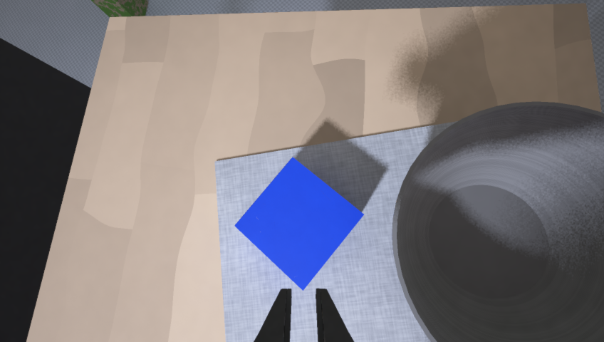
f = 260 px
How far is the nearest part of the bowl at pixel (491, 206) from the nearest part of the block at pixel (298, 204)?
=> 0.025 meters
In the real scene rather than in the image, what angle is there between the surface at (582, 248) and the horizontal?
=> 49 deg
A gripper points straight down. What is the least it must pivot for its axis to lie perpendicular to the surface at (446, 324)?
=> 58 deg
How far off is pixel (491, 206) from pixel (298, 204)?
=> 0.163 meters
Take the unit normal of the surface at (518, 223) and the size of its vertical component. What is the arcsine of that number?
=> 90 deg
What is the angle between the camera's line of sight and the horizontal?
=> 76 deg
